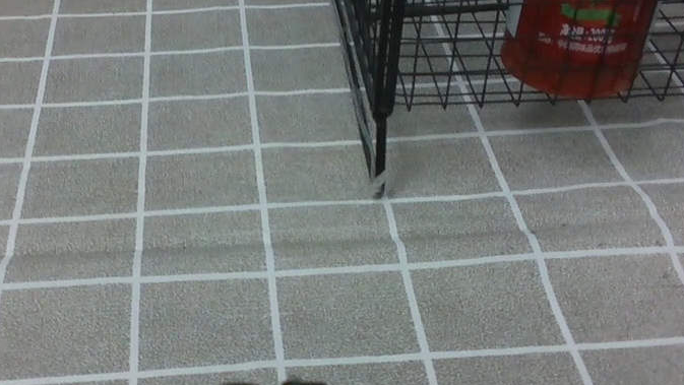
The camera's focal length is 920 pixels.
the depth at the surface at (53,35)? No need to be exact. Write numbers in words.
Forty-five centimetres

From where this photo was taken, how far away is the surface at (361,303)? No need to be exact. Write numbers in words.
Thirty-two centimetres

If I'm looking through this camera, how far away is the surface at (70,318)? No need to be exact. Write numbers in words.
Thirty-one centimetres

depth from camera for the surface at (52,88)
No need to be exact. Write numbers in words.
Forty-one centimetres

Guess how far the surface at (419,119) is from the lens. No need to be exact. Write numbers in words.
Forty-one centimetres

